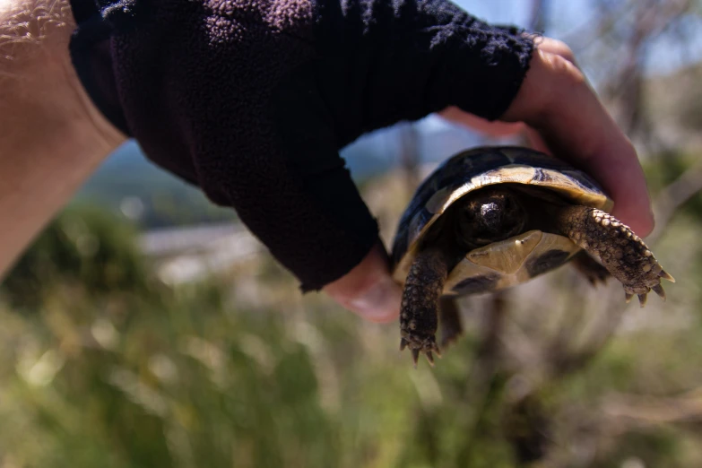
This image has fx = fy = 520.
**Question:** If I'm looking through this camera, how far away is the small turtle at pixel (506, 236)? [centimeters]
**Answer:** Roughly 17.7 centimeters.

